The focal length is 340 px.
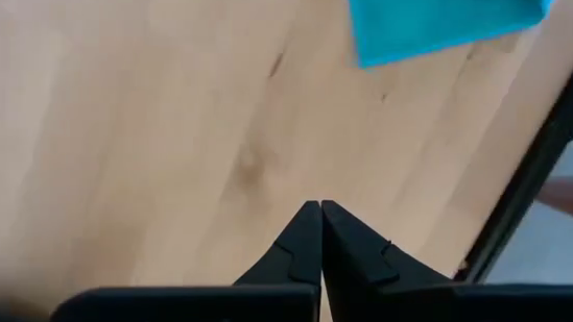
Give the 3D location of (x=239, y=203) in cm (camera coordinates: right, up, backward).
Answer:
(-3.9, -3.5, -27.8)

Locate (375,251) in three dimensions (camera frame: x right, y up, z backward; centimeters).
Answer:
(1.8, -1.9, -7.0)

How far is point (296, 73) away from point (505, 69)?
0.17m

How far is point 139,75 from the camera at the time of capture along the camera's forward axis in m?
0.25

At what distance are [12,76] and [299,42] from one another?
0.21m

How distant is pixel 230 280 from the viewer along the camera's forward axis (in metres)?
0.29

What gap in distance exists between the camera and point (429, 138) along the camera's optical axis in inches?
11.00

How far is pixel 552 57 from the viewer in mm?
273

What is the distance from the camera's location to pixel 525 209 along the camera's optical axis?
303mm

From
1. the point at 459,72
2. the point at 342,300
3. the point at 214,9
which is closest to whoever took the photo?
the point at 342,300

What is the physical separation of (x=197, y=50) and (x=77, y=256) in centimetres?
19.5

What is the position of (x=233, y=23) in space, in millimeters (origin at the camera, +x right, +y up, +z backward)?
(-39, 100, -244)

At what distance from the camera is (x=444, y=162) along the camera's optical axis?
0.29 metres

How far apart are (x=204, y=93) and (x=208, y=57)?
0.085 feet

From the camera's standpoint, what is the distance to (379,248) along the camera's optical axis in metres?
0.07

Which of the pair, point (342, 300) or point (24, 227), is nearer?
point (342, 300)

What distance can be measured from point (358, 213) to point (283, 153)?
8.4 cm

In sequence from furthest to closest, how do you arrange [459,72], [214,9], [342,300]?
[459,72] > [214,9] > [342,300]

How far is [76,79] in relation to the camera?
243 millimetres

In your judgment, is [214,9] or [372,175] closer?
[214,9]

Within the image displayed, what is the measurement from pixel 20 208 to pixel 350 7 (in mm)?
297

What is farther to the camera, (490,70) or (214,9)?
(490,70)

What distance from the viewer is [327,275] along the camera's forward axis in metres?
0.09
